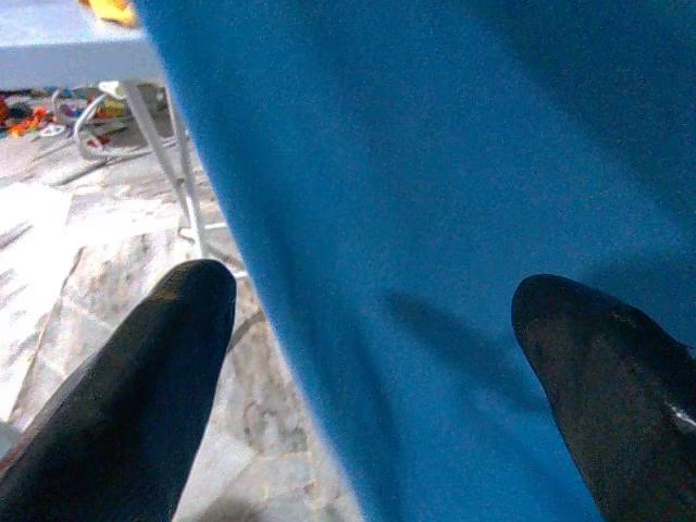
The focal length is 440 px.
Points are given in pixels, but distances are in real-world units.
The distance from point (108, 311) to point (429, 455) is 115.4 centimetres.
The actual distance between point (189, 349) and point (210, 307) is close to 1.2 centimetres.
As far as I can tell, point (76, 307) is 112.6 centimetres from the camera.
The estimated distance from point (76, 307) to point (389, 275) is 121.2 centimetres.
